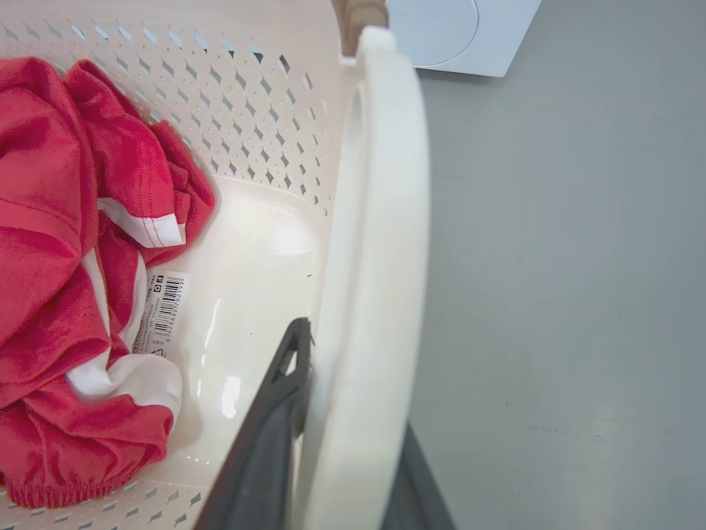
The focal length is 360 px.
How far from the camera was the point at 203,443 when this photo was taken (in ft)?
0.574

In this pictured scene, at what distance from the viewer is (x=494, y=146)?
0.717 ft

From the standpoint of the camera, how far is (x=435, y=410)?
191 millimetres

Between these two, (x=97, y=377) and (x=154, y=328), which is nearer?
(x=97, y=377)

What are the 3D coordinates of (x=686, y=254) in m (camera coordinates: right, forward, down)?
(0.176, 0.200, -0.006)

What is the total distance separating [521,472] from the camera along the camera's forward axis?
7.21 inches

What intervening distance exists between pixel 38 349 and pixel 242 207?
0.117m

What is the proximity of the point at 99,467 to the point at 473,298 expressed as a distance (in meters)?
0.194

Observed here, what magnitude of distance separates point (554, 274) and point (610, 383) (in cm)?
6.0

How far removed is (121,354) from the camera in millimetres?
157

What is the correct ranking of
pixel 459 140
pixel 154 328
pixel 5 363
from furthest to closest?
1. pixel 459 140
2. pixel 154 328
3. pixel 5 363

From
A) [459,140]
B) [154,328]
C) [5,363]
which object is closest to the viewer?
[5,363]

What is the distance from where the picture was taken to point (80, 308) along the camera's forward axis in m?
0.142

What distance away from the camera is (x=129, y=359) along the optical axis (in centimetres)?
15.5

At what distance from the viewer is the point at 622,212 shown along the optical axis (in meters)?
0.208

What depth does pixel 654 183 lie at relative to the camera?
210mm

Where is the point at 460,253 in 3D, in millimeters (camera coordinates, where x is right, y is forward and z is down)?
(59, 206, -6)

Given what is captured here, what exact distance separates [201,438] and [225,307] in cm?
6.7

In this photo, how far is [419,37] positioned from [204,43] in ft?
0.382

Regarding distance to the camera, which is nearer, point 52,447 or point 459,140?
point 52,447

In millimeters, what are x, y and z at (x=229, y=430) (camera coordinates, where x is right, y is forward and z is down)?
(-63, 178, 85)
